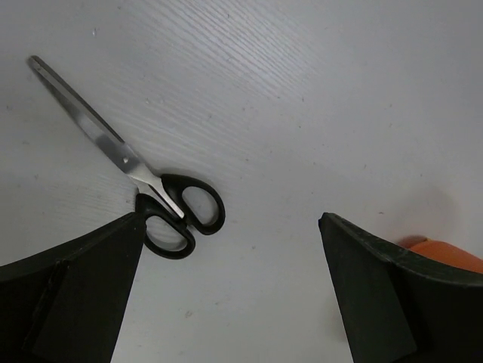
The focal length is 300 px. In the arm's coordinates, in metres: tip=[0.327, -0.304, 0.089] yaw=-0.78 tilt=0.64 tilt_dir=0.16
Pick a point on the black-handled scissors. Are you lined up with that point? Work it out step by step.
Black-handled scissors: at (168, 187)
Going straight down, the gripper lands at: (193, 172)
Gap right in the picture: about -0.019 m
Gap up in the picture: about -0.008 m
Picture right, in the arm's axes = (cos(yaw), sin(yaw)) = (cos(-0.78), sin(-0.78)) = (0.711, -0.703)
Picture up, in the arm's axes = (-sin(yaw), cos(yaw)) = (0.703, 0.711)
Move = gap right * picture right + gap up * picture up = -0.019 * (0.711, -0.703) + (-0.008) * (0.703, 0.711) = (-0.019, 0.008) m
New position = tip + move = (0.327, -0.304) + (-0.019, 0.008) = (0.308, -0.296) m
Length of the move = sqrt((-0.019)^2 + 0.008^2) = 0.021 m
Lined up (within 0.02 m)? 0.021 >= 0.02, so no
